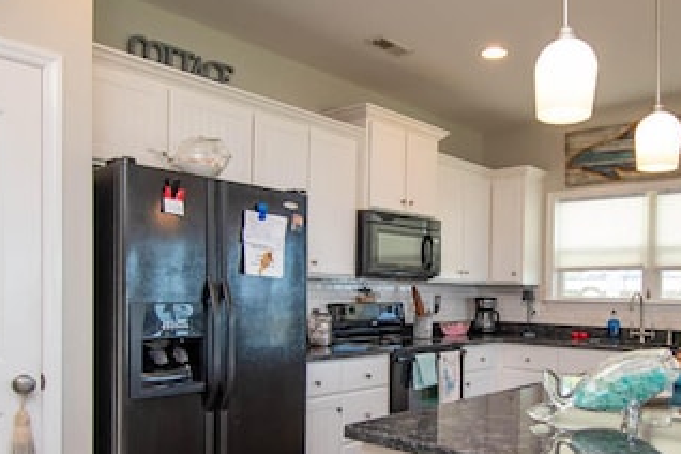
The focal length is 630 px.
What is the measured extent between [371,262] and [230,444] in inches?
63.2

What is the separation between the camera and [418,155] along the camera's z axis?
176 inches

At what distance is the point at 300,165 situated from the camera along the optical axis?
12.3 feet

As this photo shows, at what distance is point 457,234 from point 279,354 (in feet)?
7.69

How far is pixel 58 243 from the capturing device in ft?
7.99

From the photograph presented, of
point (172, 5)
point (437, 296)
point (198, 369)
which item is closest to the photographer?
point (198, 369)

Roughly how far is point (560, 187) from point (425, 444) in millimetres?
4154

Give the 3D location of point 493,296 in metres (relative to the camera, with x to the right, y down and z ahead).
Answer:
(1.39, 0.64, 5.48)

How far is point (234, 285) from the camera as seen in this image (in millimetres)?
2844

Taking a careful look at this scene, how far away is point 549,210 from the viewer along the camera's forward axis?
5.17m

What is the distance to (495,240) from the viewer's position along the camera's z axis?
5.16 metres

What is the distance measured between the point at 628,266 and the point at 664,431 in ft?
11.2

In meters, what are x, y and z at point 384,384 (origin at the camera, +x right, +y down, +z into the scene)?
(0.28, 0.97, 3.72)

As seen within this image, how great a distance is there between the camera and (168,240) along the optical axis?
2.64 m

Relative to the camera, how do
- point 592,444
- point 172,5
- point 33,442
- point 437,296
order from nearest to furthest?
point 592,444
point 33,442
point 172,5
point 437,296

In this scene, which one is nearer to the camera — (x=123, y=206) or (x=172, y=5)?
(x=123, y=206)

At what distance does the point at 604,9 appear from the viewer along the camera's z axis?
10.5ft

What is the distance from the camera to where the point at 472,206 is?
507 centimetres

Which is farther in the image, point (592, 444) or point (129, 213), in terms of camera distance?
point (129, 213)

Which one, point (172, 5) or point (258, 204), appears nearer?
point (258, 204)

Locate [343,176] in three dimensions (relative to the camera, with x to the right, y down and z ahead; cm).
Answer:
(4, -29, 399)

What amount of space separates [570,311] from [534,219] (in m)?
0.83

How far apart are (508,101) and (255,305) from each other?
285cm
